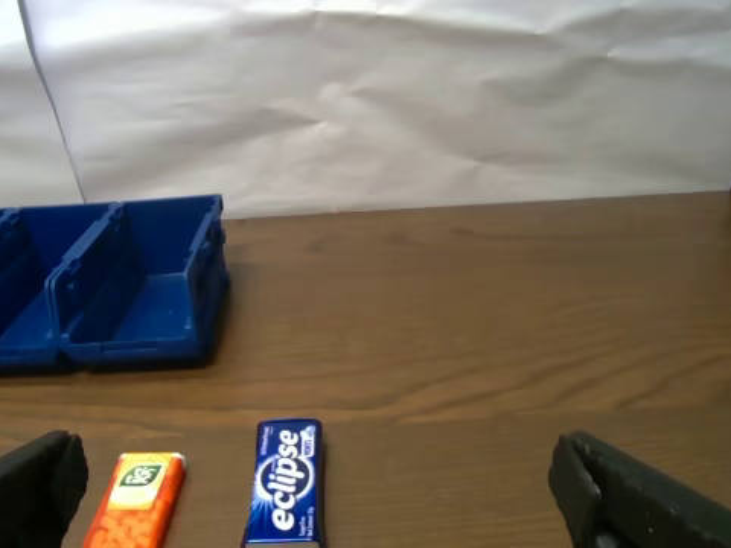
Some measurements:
**The gripper should steer clear of the orange box at <130, 525>. Does that mean moving down or up in the image?**
up

**The location of the orange box at <130, 525>: how do I move the blue pack at <285, 524> there, using the camera's left/right, up/down and forward/back?**
left 80 millimetres / down 6 millimetres / forward 10 millimetres

